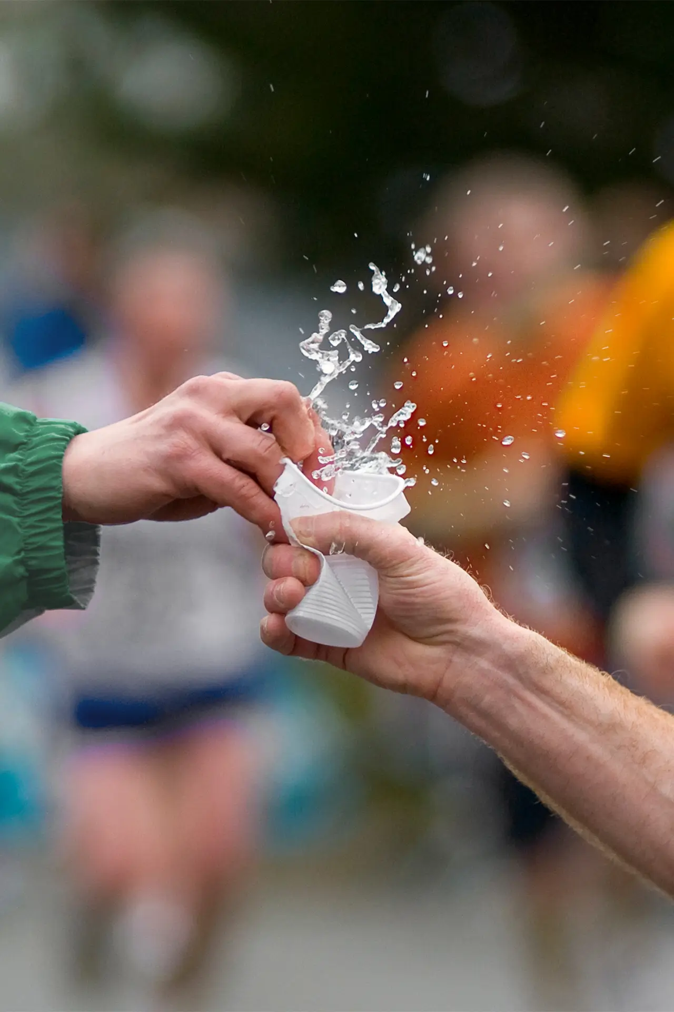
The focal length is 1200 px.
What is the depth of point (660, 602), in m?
0.91
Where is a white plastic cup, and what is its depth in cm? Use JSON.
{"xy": [338, 572], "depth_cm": 61.2}
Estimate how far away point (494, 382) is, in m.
0.91
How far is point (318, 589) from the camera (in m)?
0.61
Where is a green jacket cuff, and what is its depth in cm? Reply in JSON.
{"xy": [47, 527], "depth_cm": 64.3}
